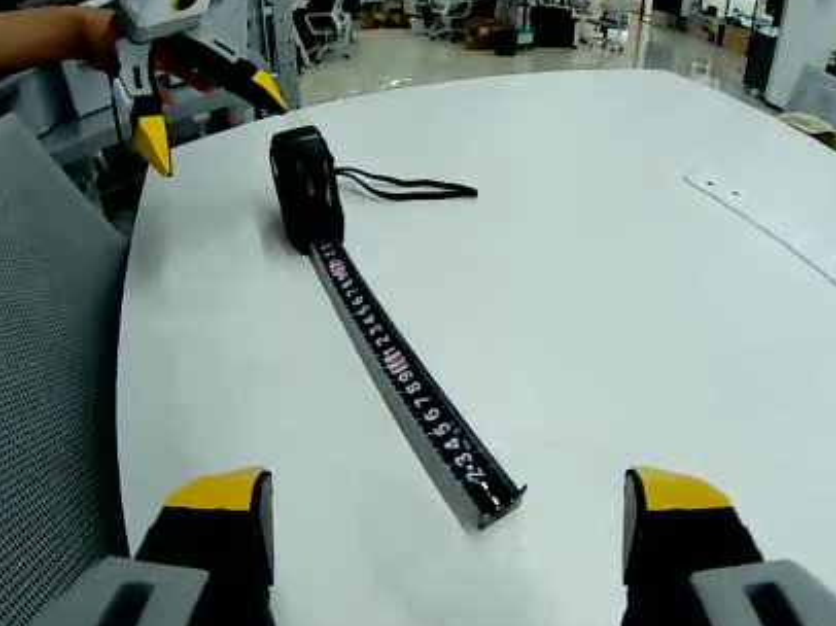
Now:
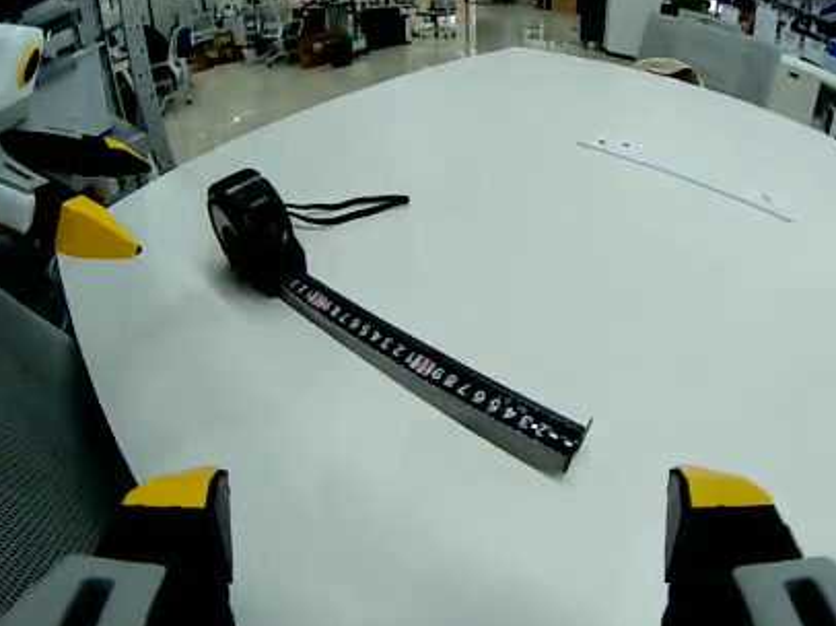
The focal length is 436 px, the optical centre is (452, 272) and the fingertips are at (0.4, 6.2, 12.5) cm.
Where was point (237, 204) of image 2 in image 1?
[289, 157]
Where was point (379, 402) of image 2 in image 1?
[349, 388]
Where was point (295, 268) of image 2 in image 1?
[332, 232]
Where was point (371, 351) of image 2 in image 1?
[358, 333]
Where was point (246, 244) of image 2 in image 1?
[287, 196]
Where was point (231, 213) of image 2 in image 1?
[281, 163]
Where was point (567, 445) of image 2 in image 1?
[493, 502]
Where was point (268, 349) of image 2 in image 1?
[280, 302]
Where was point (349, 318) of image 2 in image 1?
[355, 293]
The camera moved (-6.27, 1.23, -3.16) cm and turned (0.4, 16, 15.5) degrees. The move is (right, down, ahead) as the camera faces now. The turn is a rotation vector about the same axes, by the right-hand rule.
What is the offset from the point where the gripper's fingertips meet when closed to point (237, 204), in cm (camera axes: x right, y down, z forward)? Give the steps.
In image 1: (289, 157)
Lens distortion: large, but it mostly cancels out here
With the camera's turn undone = (289, 157) rotated by (-0.4, -16, -15.5) degrees = (100, 215)
Disparity in x = 100 - 237 = -137 px
Pixels from centre = 100 - 452 = -352 px
Depth = (focal length * move right - pixels from centre * move ahead) / disparity = (436 * (-6.27) - (-352) * (-3.16)) / (-137) = (-2733.72 - 1112.32) / (-137) = -3846.04 / (-137) = 28.1 cm
Right of the camera ~ -15.3 cm
Down from the camera ~ -4.8 cm
Offset = (right, down, depth) - fingertips = (-15.3, -4.8, 28.1) - (0.4, 6.2, 12.5) = (-15.7, -11.0, 15.6) cm
Between the fingers? no
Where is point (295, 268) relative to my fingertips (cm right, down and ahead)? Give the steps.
In image 1: (332, 232)
Lens distortion: small
With the camera's turn undone = (332, 232) rotated by (-0.4, -16, -15.5) degrees = (180, 286)
Disparity in x = 180 - 295 = -115 px
Pixels from centre = 180 - 452 = -272 px
Depth = (focal length * move right - pixels from centre * move ahead) / disparity = (436 * (-6.27) - (-272) * (-3.16)) / (-115) = (-2733.72 - 859.52) / (-115) = -3593.24 / (-115) = 31.2 cm
Right of the camera ~ -11.7 cm
Down from the camera ~ -0.2 cm
Offset = (right, down, depth) - fingertips = (-11.7, -0.2, 31.2) - (0.4, 6.2, 12.5) = (-12.1, -6.4, 18.7) cm
Between the fingers? no
